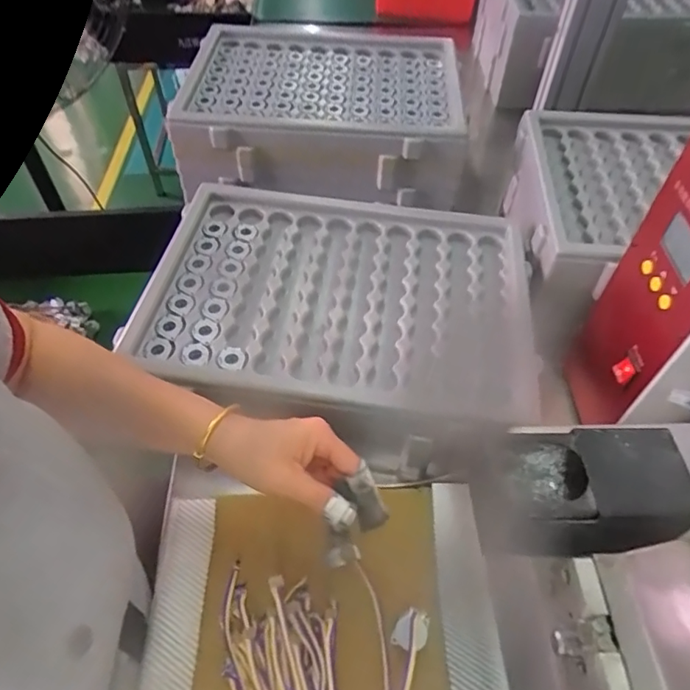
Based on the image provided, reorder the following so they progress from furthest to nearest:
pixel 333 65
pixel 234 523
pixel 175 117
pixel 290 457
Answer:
1. pixel 333 65
2. pixel 175 117
3. pixel 234 523
4. pixel 290 457

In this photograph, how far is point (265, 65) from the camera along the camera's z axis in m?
0.819

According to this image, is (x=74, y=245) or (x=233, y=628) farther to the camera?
(x=74, y=245)

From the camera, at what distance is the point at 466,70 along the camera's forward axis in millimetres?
1193

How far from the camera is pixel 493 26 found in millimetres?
1013

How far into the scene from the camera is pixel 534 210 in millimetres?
646

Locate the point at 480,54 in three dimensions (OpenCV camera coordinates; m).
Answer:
(0.288, -0.618, 1.099)

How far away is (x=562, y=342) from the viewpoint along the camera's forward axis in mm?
678

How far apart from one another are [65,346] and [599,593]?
0.411m

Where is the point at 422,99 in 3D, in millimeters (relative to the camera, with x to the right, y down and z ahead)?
(113, -357, 756)

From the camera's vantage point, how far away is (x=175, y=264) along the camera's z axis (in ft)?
1.923

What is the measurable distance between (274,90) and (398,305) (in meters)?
0.422

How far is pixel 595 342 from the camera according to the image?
635mm

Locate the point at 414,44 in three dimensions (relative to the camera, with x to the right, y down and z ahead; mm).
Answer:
(118, -510, 880)

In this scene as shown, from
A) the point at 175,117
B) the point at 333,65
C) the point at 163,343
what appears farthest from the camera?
the point at 333,65

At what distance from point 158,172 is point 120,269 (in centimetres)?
125.2

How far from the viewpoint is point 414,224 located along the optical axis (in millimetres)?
634

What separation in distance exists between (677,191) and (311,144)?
450mm

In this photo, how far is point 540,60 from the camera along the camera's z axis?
3.376ft

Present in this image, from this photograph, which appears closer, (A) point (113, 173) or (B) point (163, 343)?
(B) point (163, 343)

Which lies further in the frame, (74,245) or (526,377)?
(74,245)

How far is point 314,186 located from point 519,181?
29.4 centimetres

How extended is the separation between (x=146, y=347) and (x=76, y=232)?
0.671 meters
